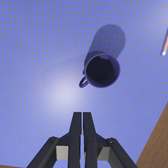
Gripper pointing at the mug with under 3.9 centimetres of offset from its axis?
Answer: no
How far ahead of the fingertips is the mug, measured along the gripper's pointing direction?
Answer: 26.8 centimetres
